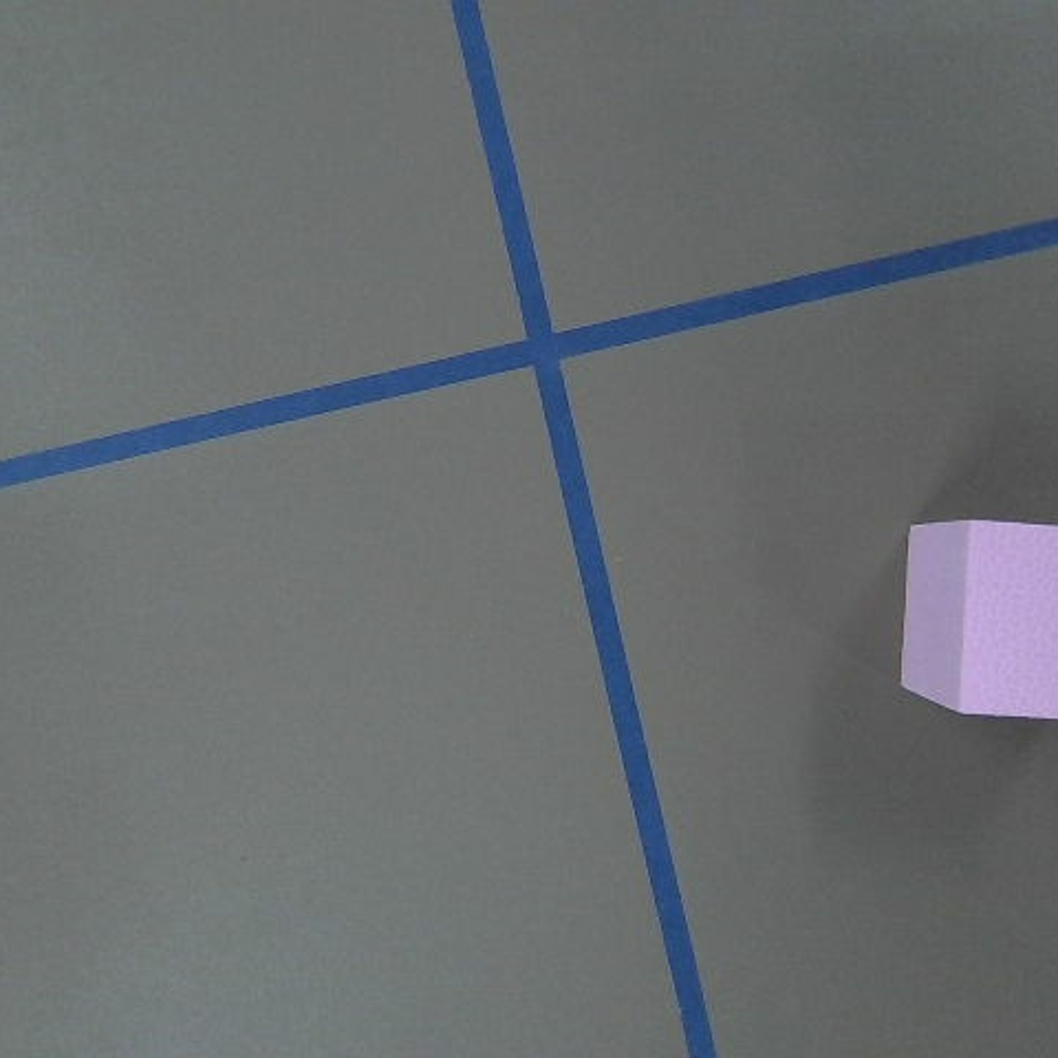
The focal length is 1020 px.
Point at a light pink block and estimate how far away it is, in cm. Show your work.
Location: (1034, 622)
Edges: (1024, 716), (1037, 525)
Size in the image = √((1037 − 1024)² + (716 − 525)²) = 191 px
Actual size ≈ 6.0 cm
Depth = focal length × actual size ÷ size in the image = 1020 × 6.0 ÷ 191 = 32.0 cm
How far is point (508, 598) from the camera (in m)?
0.386
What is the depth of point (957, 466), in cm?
38.4
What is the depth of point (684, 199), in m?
0.384
